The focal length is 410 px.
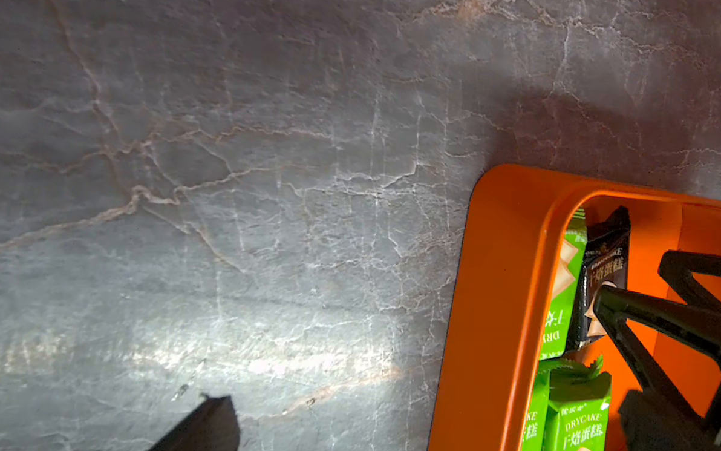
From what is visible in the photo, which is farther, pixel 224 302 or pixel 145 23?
pixel 224 302

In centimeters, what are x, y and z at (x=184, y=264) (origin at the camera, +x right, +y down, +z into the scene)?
(-6.3, 1.2, 16.7)

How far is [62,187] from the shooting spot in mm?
149

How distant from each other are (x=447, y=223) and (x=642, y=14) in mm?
169

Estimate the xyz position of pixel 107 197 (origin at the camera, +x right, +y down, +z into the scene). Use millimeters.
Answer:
(-83, -10, 154)

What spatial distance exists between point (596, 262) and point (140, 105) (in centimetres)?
21.2

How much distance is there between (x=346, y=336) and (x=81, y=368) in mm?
95

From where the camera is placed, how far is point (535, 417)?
8.12 inches

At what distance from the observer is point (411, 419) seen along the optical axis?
22.0 cm

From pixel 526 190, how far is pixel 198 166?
0.428ft

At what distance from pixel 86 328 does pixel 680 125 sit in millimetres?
333

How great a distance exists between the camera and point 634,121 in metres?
0.225

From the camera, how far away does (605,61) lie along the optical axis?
207 mm

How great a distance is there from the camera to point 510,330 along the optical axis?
167 mm

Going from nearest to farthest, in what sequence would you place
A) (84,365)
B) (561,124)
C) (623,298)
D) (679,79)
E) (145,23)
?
(145,23), (84,365), (623,298), (561,124), (679,79)

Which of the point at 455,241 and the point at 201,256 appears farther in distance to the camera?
the point at 455,241

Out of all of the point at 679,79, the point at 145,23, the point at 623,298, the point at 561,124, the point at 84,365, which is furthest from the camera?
the point at 679,79

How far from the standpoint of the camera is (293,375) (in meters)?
0.192

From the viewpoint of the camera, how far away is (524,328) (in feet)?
0.525

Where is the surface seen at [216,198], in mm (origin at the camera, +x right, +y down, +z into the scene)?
(-52, -10, 164)

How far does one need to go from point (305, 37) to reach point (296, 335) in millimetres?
115

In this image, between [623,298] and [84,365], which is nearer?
[84,365]

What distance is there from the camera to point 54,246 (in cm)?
15.3
